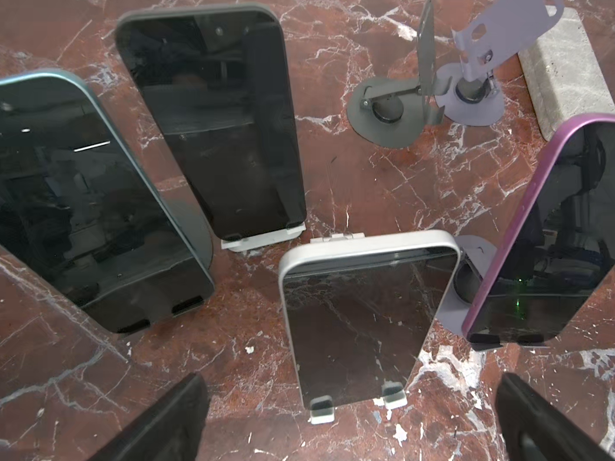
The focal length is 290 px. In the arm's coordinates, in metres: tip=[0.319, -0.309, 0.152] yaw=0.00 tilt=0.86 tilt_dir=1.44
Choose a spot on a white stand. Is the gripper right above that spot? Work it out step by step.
White stand: at (323, 410)
Spot straight below the gripper: (333, 374)
Offset right in the picture ≈ -0.001 m
Offset up in the picture ≈ -0.024 m
Picture right, in the arm's axes = (cos(yaw), sin(yaw)) = (cos(0.00), sin(0.00)) = (1.000, 0.000)
Picture up, in the arm's axes = (-sin(yaw), cos(yaw)) = (0.000, 1.000)
Move = offset right × picture right + offset up × picture up = -0.001 × (1.000, 0.000) + (-0.024) × (0.000, 1.000) = (-0.001, -0.024) m
Goal = tip + move = (0.319, -0.309) + (-0.001, -0.024) = (0.318, -0.333) m
Length of the move = √((-0.001)² + (-0.024)²) = 0.024 m
Lined up (within 0.02 m)? 0.024 ≥ 0.02, so no
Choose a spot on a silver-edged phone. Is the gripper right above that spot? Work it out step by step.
Silver-edged phone: at (364, 317)
Spot straight below the gripper: (333, 374)
Offset right in the picture ≈ 0.010 m
Offset up in the picture ≈ 0.024 m
Picture right, in the arm's axes = (cos(yaw), sin(yaw)) = (cos(0.00), sin(0.00)) = (1.000, 0.000)
Picture up, in the arm's axes = (-sin(yaw), cos(yaw)) = (0.000, 1.000)
Move = offset right × picture right + offset up × picture up = 0.010 × (1.000, 0.000) + 0.024 × (0.000, 1.000) = (0.010, 0.024) m
Goal = tip + move = (0.319, -0.309) + (0.010, 0.024) = (0.329, -0.285) m
Length of the move = √(0.010² + 0.024²) = 0.026 m
Lined up (within 0.02 m)? 0.026 ≥ 0.02, so no
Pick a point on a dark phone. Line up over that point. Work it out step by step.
Dark phone: at (215, 119)
Spot straight below the gripper: (333, 374)
Offset right in the picture ≈ -0.069 m
Offset up in the picture ≈ 0.120 m
Picture right, in the arm's axes = (cos(yaw), sin(yaw)) = (cos(0.00), sin(0.00)) = (1.000, 0.000)
Picture up, in the arm's axes = (-sin(yaw), cos(yaw)) = (0.000, 1.000)
Move = offset right × picture right + offset up × picture up = -0.069 × (1.000, 0.000) + 0.120 × (0.000, 1.000) = (-0.069, 0.120) m
Goal = tip + move = (0.319, -0.309) + (-0.069, 0.120) = (0.250, -0.189) m
Length of the move = √((-0.069)² + 0.120²) = 0.138 m
Lined up before moving (within 0.02 m)? 0.138 ≥ 0.02, so no
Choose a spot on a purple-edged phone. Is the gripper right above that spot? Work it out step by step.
Purple-edged phone: at (585, 232)
Spot straight below the gripper: (333, 374)
Offset right in the picture ≈ 0.124 m
Offset up in the picture ≈ 0.063 m
Picture right, in the arm's axes = (cos(yaw), sin(yaw)) = (cos(0.00), sin(0.00)) = (1.000, 0.000)
Picture up, in the arm's axes = (-sin(yaw), cos(yaw)) = (0.000, 1.000)
Move = offset right × picture right + offset up × picture up = 0.124 × (1.000, 0.000) + 0.063 × (0.000, 1.000) = (0.124, 0.063) m
Goal = tip + move = (0.319, -0.309) + (0.124, 0.063) = (0.443, -0.246) m
Length of the move = √(0.124² + 0.063²) = 0.139 m
Lined up (within 0.02 m)? 0.139 ≥ 0.02, so no
